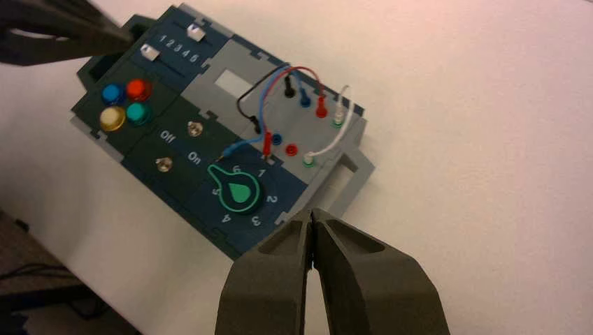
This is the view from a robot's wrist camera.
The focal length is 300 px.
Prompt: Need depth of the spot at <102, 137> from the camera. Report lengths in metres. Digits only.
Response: 0.361

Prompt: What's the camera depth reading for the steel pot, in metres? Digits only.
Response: not found

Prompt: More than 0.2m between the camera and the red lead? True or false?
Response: true

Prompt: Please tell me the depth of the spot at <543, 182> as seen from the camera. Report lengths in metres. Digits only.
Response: 0.371

